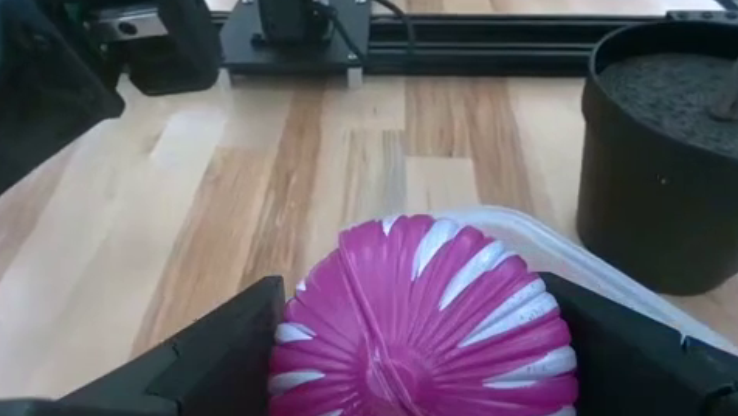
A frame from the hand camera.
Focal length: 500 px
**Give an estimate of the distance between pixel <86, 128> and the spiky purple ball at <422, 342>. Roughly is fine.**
6 in.

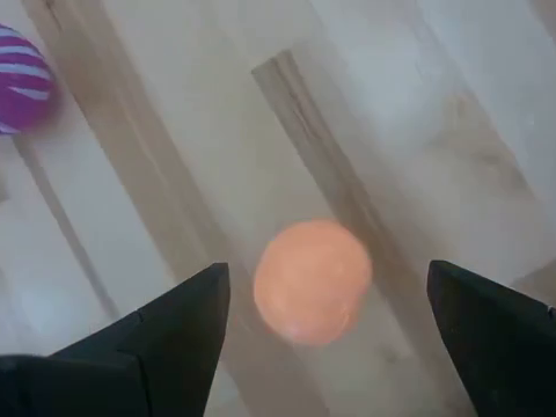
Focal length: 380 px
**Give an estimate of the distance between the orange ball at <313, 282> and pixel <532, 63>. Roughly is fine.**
6 in.

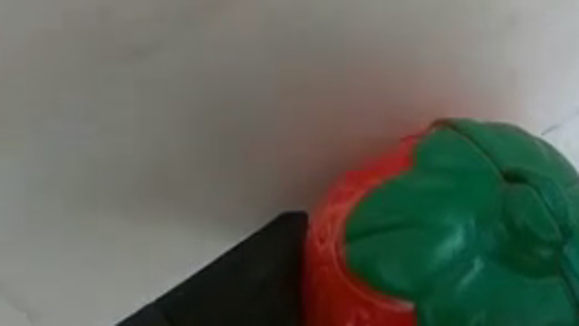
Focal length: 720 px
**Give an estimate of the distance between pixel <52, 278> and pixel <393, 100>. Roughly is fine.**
2 in.

